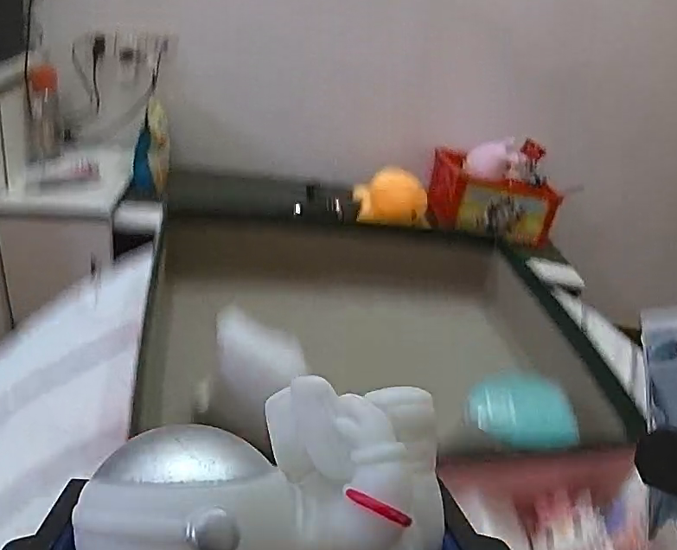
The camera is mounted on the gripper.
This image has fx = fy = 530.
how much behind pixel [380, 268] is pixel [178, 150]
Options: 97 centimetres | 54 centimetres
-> 97 centimetres
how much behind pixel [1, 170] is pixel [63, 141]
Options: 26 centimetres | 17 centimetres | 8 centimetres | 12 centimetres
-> 26 centimetres
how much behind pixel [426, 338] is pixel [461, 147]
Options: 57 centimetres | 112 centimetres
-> 112 centimetres
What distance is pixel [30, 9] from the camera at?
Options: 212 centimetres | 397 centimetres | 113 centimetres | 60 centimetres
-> 113 centimetres
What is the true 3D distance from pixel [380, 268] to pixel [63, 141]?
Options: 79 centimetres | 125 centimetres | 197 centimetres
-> 125 centimetres
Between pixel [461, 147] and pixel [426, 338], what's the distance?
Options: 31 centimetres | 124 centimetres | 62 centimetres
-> 124 centimetres
